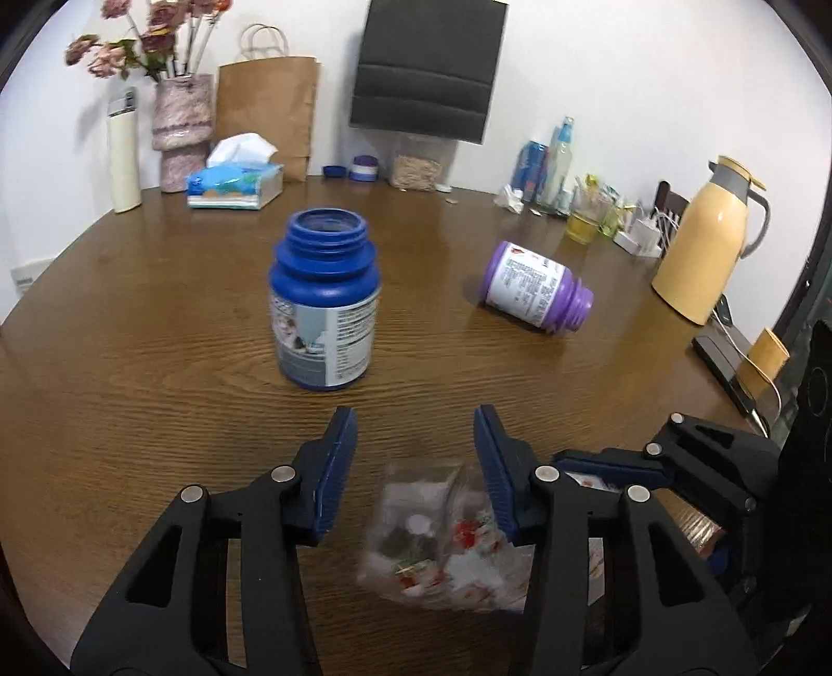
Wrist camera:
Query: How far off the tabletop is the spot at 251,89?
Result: Its height is 0.195 m.
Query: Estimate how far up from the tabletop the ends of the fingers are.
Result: I'd estimate 0.051 m.
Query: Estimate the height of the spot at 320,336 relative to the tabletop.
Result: It's 0.048 m up.
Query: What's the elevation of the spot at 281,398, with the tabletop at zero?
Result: Its height is 0.000 m.
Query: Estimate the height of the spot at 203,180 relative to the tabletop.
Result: Its height is 0.050 m.
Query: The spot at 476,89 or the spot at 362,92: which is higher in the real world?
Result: The spot at 476,89 is higher.
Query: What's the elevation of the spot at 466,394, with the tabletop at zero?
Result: Its height is 0.000 m.
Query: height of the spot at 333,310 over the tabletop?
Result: It's 0.064 m up.
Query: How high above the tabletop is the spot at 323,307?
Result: It's 0.065 m up.
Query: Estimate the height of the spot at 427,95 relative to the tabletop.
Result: Its height is 0.199 m.
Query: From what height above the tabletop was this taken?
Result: It's 0.159 m up.
